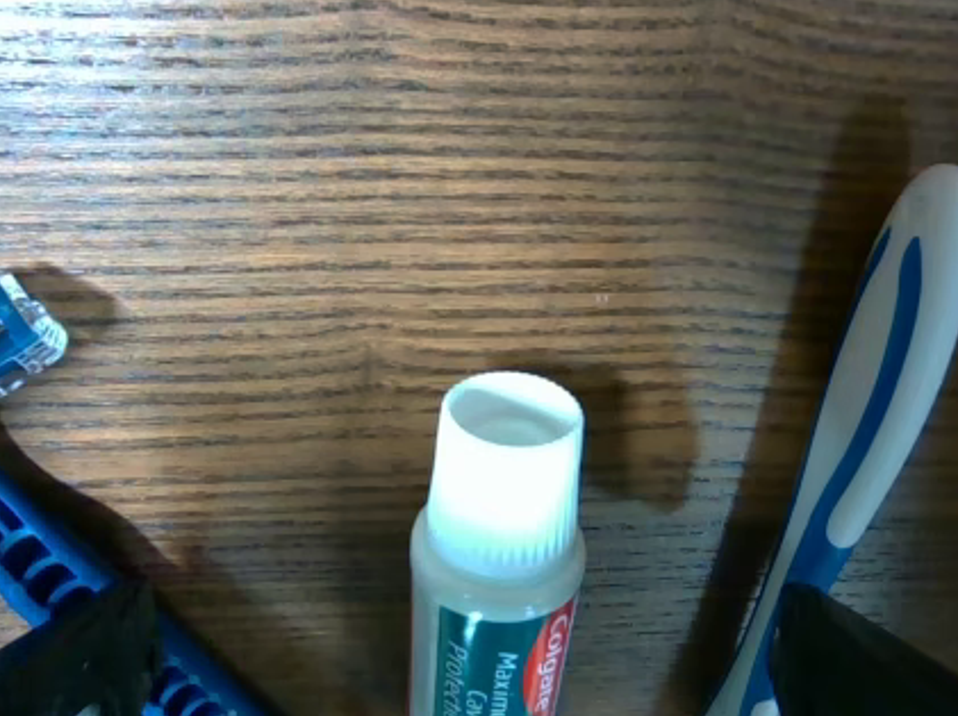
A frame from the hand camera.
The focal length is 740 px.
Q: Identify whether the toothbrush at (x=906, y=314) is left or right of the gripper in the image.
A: It's right for the toothbrush at (x=906, y=314).
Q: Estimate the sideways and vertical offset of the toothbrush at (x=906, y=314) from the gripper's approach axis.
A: You'd move 5.1 cm right and 4.0 cm up.
